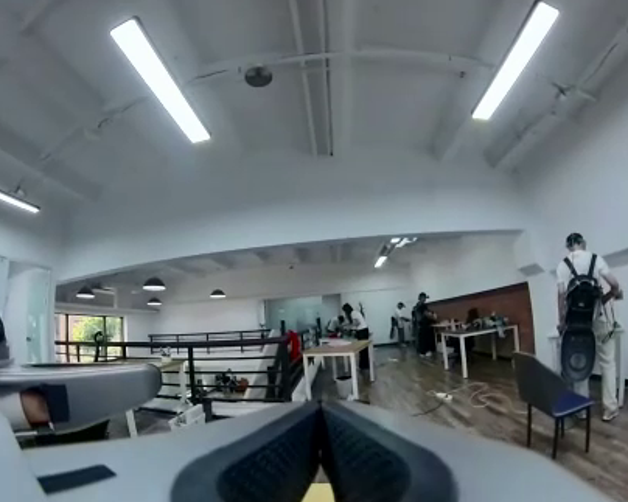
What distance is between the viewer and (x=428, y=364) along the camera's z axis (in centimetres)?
442.7

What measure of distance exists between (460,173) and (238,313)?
5725 mm

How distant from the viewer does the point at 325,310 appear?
19.703ft

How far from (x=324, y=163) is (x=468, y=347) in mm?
5100

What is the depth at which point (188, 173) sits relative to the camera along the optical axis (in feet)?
11.711

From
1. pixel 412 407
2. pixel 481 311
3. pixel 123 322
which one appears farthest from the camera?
pixel 123 322

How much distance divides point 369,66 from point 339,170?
1.461 meters

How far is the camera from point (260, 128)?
308.7 cm

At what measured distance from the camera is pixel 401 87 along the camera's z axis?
7.954 feet

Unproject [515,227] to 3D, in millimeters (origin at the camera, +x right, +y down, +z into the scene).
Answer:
(3046, -446, 2900)

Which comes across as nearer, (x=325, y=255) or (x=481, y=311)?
(x=481, y=311)

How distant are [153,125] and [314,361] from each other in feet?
18.972

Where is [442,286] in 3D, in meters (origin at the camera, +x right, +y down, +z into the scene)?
(3.546, 0.928, 5.886)

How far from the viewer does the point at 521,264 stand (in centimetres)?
294.8

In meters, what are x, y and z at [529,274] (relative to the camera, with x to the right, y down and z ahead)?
(3.471, 0.273, 2.933)

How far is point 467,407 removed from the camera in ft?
6.864

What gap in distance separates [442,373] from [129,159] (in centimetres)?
663.1

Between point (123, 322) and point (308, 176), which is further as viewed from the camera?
point (123, 322)

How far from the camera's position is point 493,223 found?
2960mm

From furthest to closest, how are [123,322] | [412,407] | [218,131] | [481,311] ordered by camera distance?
[123,322] → [481,311] → [218,131] → [412,407]

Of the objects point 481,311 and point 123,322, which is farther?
point 123,322

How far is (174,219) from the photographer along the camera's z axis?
339.0 centimetres

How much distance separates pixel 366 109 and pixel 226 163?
2204 millimetres
